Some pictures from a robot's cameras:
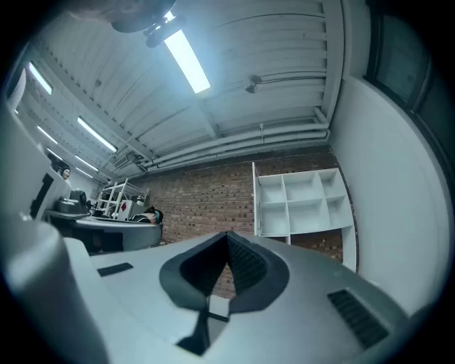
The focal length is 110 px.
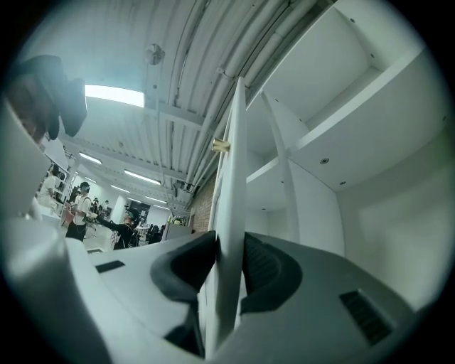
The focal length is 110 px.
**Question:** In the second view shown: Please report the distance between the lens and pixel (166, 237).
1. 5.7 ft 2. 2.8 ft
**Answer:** 1

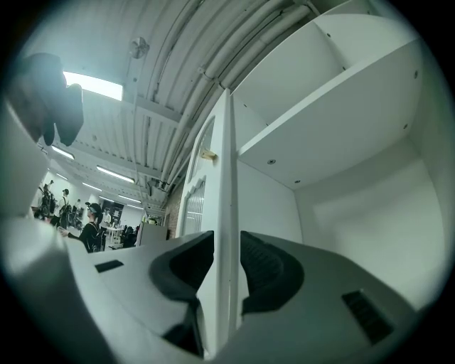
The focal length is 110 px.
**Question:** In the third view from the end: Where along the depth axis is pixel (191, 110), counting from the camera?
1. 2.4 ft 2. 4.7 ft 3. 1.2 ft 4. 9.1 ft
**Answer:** 2

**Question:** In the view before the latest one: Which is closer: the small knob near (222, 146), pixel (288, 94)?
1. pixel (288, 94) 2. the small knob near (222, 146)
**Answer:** 2

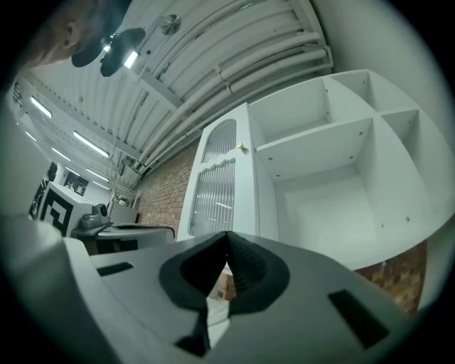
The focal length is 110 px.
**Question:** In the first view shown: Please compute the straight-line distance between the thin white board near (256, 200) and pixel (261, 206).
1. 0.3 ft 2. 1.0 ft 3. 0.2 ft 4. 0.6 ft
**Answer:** 2

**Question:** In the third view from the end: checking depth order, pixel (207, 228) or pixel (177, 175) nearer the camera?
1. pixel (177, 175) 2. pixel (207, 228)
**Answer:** 2

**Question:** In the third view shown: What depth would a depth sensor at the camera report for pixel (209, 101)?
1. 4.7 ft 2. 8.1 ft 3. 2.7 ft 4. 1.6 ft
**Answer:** 3

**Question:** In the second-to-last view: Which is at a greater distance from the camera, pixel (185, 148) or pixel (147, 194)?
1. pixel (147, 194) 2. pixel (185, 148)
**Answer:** 1

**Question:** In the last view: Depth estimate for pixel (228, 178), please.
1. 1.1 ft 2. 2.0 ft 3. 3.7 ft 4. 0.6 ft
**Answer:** 1

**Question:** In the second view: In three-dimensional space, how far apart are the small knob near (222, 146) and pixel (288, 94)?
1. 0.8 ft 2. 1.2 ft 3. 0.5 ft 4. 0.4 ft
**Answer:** 2

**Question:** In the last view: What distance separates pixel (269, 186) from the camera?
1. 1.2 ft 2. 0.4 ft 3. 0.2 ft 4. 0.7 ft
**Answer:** 1

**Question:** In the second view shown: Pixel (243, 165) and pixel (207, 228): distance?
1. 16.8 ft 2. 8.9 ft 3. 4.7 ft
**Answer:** 3

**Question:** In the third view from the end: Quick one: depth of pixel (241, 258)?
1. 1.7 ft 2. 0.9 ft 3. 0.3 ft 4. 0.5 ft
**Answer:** 3

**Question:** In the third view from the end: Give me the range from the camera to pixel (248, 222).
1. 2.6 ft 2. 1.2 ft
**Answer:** 2

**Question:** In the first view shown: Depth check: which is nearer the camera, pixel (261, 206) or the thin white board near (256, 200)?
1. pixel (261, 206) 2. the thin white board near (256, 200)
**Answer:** 2

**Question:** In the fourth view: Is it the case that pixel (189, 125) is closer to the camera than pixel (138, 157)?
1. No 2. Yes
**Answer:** 2

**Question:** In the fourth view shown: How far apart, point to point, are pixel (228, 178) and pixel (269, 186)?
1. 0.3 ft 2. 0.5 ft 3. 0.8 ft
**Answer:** 2

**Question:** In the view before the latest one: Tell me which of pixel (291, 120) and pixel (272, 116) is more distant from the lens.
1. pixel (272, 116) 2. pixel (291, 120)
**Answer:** 1

